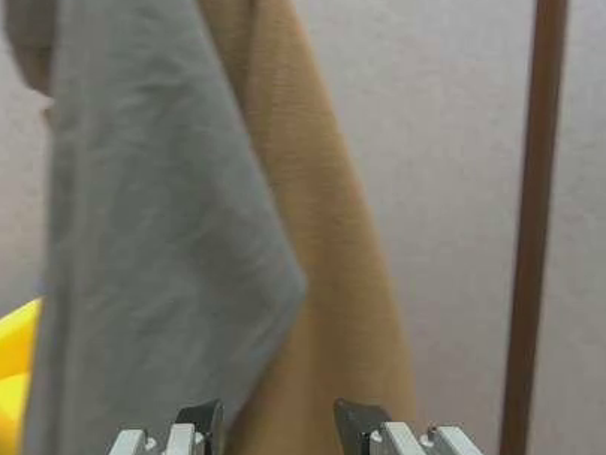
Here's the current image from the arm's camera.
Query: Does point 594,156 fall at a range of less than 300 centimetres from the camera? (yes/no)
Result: Yes
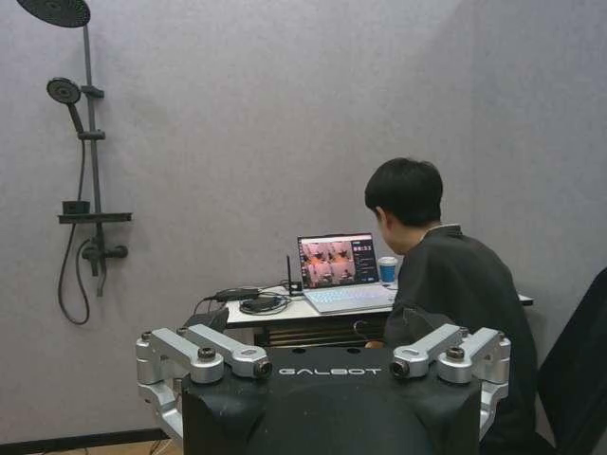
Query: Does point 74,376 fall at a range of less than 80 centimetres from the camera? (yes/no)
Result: No
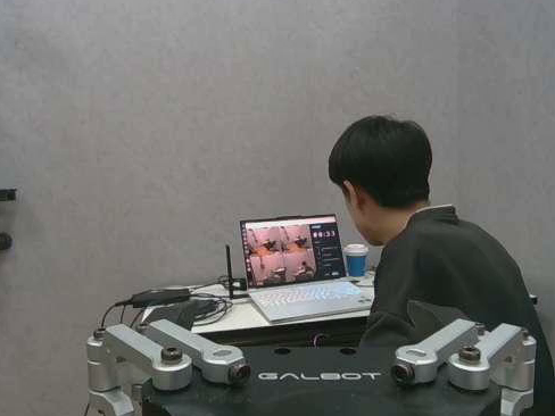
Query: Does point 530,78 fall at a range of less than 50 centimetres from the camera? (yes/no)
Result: No
